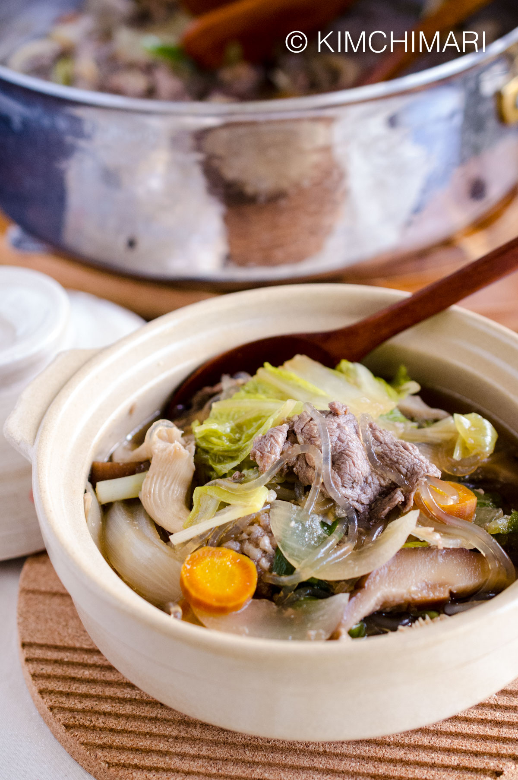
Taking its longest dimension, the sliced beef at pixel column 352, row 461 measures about six centimetres.
